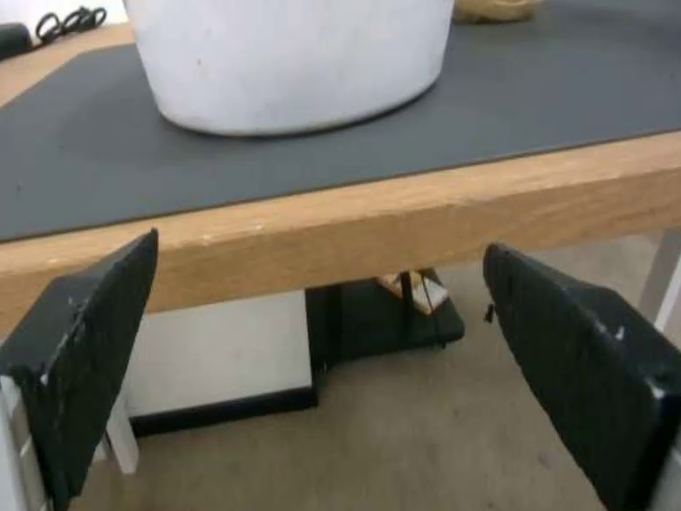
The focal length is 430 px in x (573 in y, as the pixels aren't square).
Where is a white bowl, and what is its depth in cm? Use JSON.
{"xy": [287, 29], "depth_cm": 20.5}
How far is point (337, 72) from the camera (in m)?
0.222
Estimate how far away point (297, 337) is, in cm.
107.1
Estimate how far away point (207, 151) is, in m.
0.234
